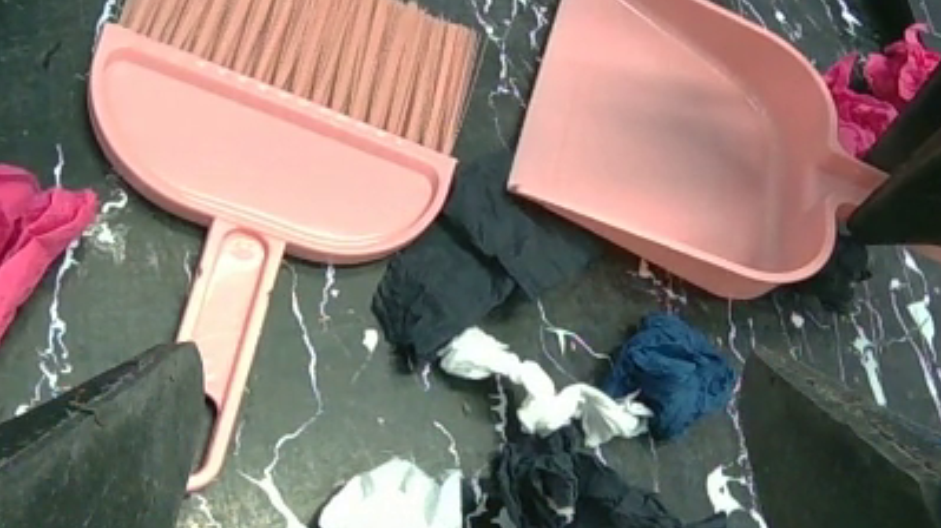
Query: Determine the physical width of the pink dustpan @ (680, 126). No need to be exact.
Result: 134 mm
